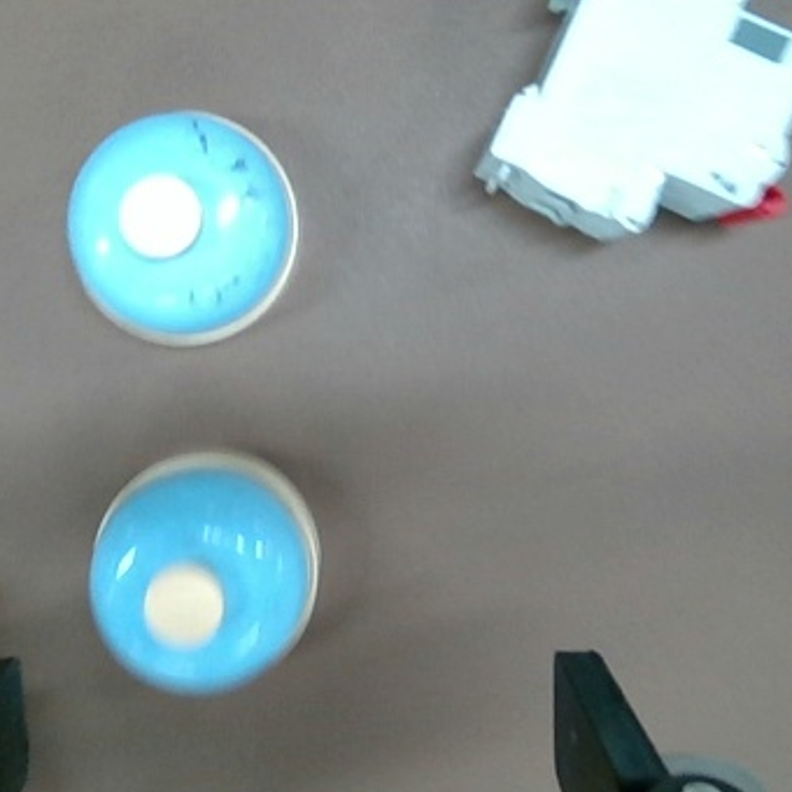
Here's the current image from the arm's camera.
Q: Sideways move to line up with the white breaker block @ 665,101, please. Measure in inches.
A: right: 3.6
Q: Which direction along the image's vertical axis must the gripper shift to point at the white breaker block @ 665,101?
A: up
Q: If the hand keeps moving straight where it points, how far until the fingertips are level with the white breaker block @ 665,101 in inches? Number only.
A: 2.8
